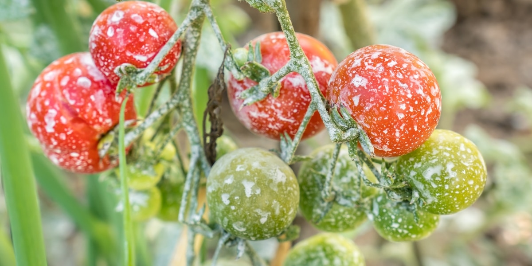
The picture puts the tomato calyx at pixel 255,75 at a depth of 17 cm.
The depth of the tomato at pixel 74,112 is 19 cm.
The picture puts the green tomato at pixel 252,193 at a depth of 17 cm.
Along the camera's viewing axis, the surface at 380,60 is 16 cm out.
